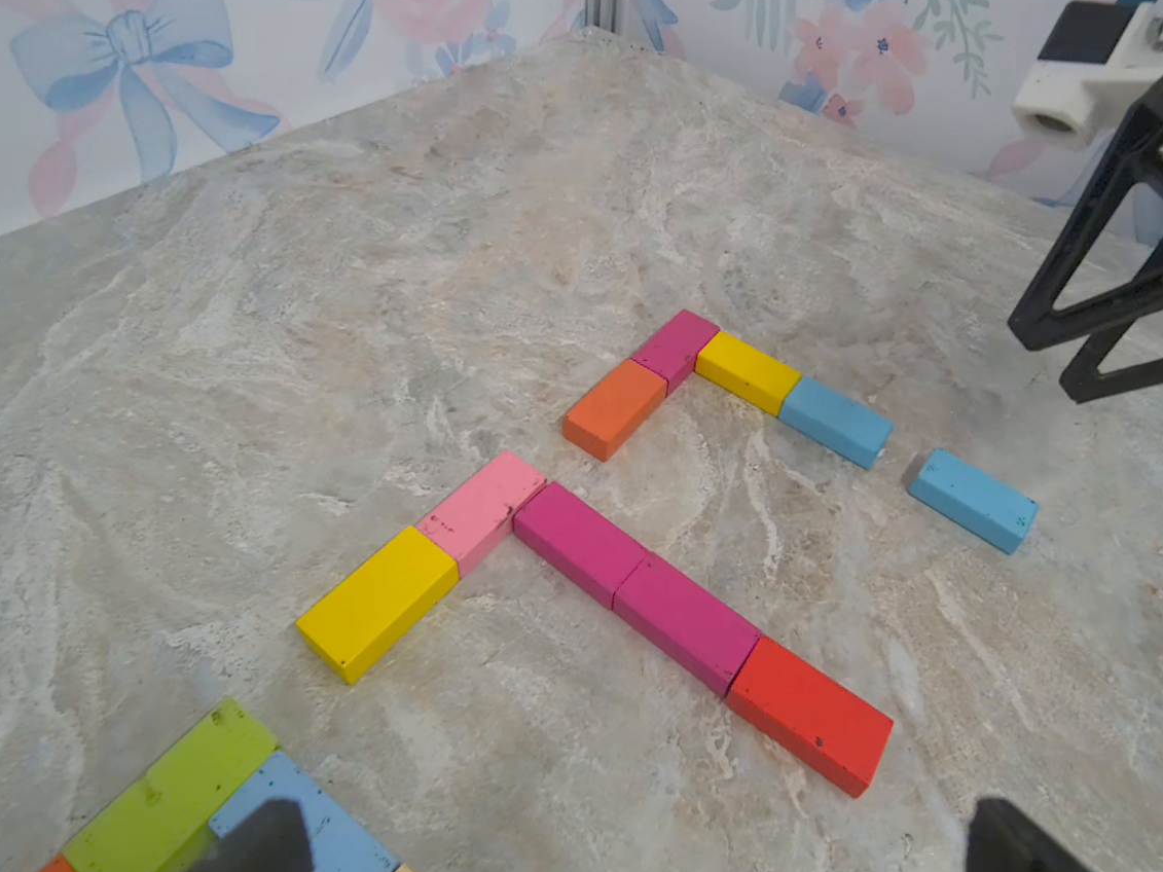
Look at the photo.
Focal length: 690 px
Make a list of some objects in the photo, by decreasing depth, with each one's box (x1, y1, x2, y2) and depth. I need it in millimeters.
- yellow block: [696, 332, 802, 416]; 411 mm
- pink block: [632, 310, 721, 394]; 411 mm
- blue block: [778, 377, 894, 469]; 383 mm
- orange block: [564, 361, 667, 461]; 368 mm
- blue block: [909, 449, 1039, 554]; 358 mm
- pink block: [514, 483, 648, 609]; 318 mm
- pink block: [417, 451, 547, 576]; 318 mm
- pink block: [614, 553, 761, 696]; 292 mm
- yellow block: [296, 528, 460, 685]; 281 mm
- red block: [728, 637, 894, 798]; 270 mm

